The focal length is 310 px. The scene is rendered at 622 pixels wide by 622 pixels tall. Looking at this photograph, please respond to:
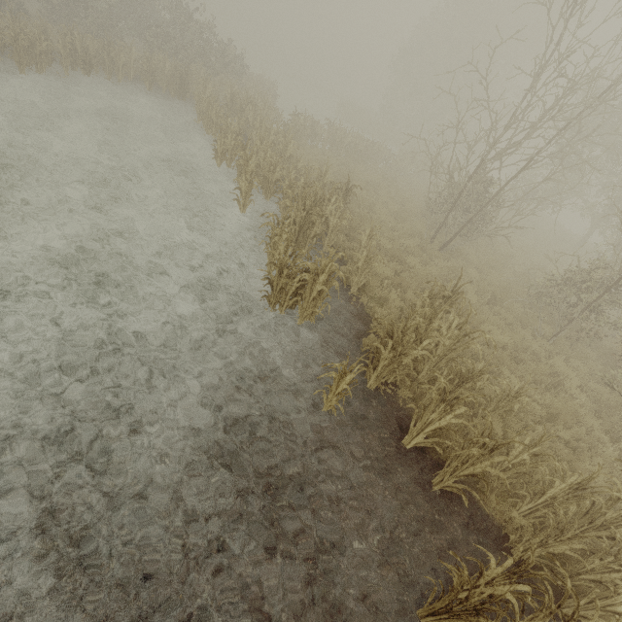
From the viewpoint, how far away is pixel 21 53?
42.9ft

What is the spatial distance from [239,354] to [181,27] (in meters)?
27.1

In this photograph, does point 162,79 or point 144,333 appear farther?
point 162,79

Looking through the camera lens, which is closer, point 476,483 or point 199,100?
point 476,483

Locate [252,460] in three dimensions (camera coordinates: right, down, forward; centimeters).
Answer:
(-85, 216, 451)

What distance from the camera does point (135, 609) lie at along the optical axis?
10.1 ft

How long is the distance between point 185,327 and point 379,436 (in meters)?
4.15

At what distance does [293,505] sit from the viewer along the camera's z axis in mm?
4230

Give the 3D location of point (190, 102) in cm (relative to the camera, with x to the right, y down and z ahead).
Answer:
(-765, -1329, 1983)

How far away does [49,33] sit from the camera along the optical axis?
15547mm

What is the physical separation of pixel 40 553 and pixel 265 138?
1541cm

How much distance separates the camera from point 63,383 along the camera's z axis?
4.53m

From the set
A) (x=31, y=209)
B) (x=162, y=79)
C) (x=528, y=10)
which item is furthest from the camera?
(x=528, y=10)

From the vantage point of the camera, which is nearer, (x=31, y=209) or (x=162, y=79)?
(x=31, y=209)

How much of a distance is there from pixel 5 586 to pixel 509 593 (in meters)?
4.97

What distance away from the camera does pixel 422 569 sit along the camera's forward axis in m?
4.14

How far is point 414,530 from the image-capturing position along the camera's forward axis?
4480mm

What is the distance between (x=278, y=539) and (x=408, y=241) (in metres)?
10.2

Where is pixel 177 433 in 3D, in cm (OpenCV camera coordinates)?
(-192, 177, 447)

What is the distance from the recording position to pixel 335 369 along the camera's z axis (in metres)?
6.37

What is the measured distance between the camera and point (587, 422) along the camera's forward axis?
7.14 m

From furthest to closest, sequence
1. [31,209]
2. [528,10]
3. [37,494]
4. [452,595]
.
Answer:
[528,10], [31,209], [37,494], [452,595]
